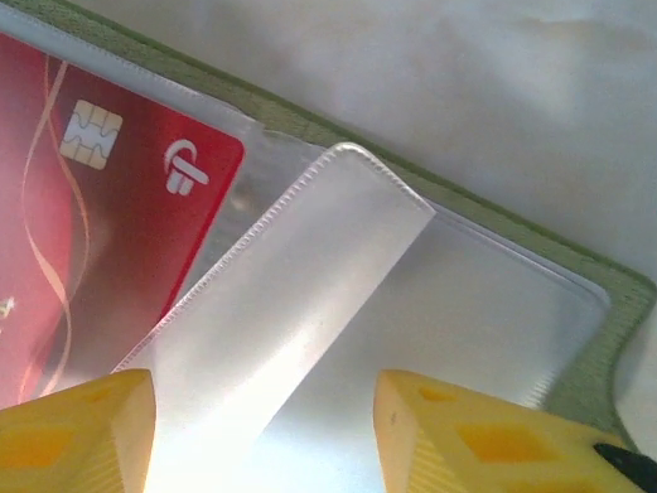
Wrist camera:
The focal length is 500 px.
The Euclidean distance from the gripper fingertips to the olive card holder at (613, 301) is 6.9 centimetres.
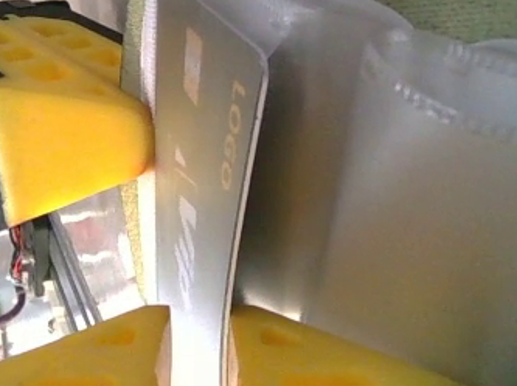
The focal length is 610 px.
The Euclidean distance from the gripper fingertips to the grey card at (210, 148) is 3.1 centimetres.
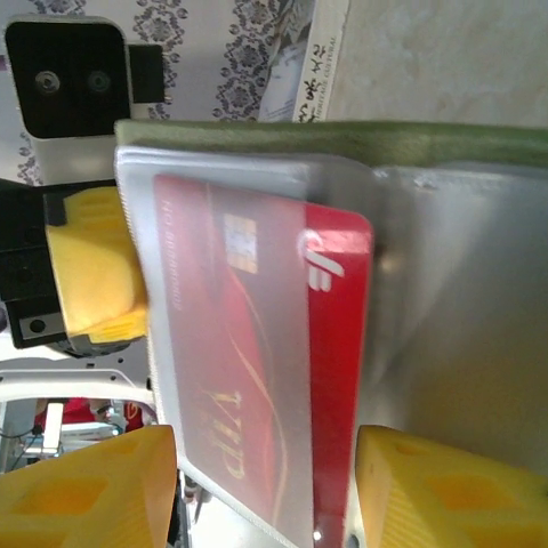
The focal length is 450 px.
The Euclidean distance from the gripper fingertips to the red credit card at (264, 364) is 1.7 centimetres.
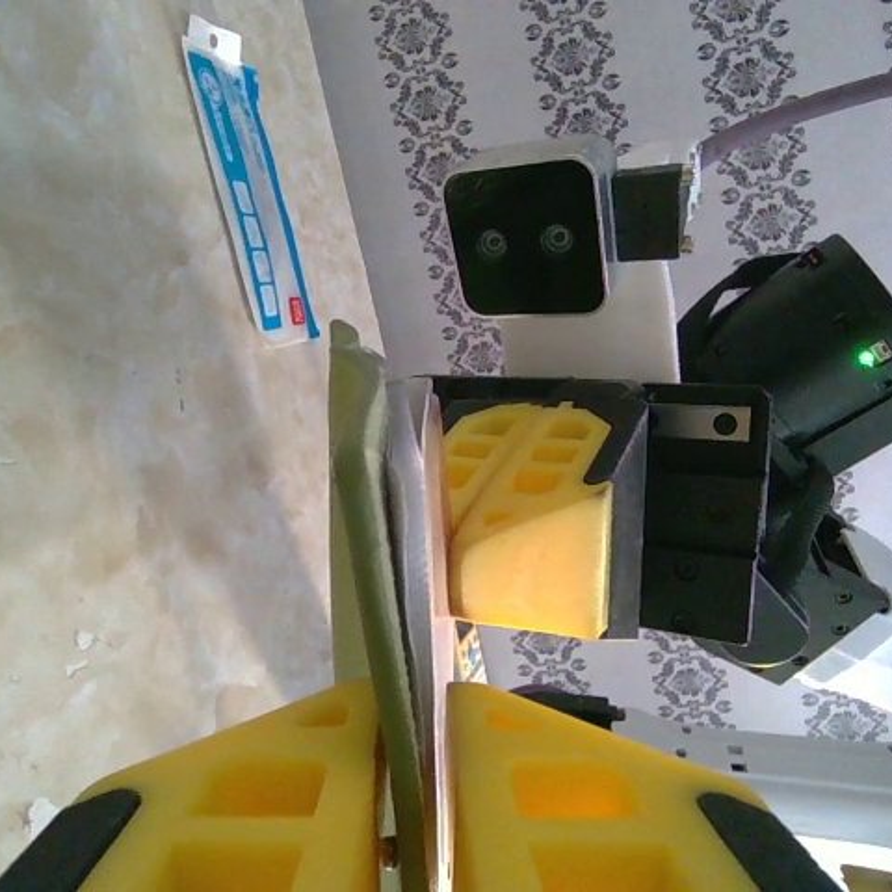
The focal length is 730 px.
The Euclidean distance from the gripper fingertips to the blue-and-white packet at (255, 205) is 40.2 centimetres.
